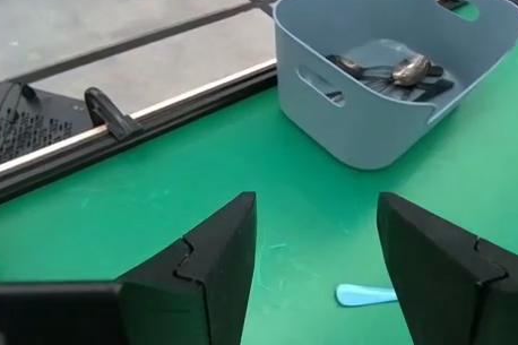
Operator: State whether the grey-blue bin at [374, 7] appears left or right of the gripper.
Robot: right
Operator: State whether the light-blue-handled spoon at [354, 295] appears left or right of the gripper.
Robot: right
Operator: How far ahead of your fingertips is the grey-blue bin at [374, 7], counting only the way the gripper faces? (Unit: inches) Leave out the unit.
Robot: 16.5
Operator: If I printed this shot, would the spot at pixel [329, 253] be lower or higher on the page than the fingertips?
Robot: lower
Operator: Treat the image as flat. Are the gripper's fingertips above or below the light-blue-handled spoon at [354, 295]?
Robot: above
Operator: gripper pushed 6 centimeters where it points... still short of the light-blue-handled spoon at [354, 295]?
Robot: yes
